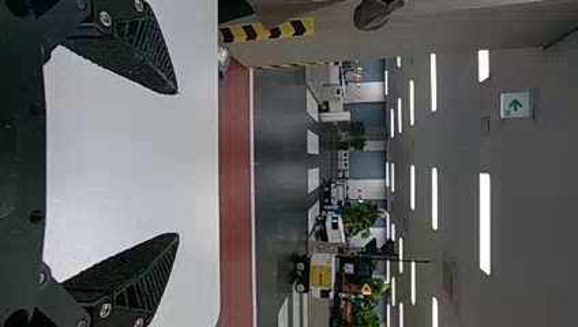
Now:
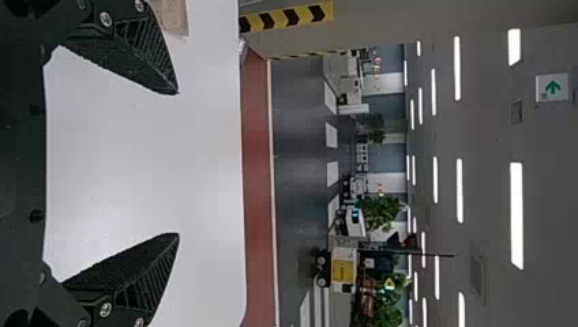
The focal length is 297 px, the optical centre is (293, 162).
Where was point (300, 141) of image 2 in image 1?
[281, 147]
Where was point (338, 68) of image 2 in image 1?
[321, 77]
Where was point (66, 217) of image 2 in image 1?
[61, 233]
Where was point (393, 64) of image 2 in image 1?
[374, 74]
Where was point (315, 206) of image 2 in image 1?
[295, 211]
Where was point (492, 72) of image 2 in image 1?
[465, 87]
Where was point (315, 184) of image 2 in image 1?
[296, 190]
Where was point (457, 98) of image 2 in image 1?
[433, 110]
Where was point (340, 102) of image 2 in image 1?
[322, 110]
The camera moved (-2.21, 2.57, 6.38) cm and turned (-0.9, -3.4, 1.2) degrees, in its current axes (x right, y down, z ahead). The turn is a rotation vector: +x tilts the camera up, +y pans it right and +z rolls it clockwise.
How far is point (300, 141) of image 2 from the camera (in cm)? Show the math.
In image 1: (281, 147)
Lens distortion: small
Corrected for the turn = (281, 147) rotated by (0.9, 3.4, -1.2) degrees = (298, 142)
Shift in x = 298 - 300 = -2 px, too small to triangulate
Estimated depth ~ 461.5 cm
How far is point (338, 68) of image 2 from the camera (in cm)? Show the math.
In image 1: (321, 77)
Lens distortion: small
Corrected for the turn = (321, 77) rotated by (0.9, 3.4, -1.2) degrees = (337, 71)
Shift in y = 71 - 68 = 3 px, too small to triangulate
Estimated depth ~ 726.9 cm
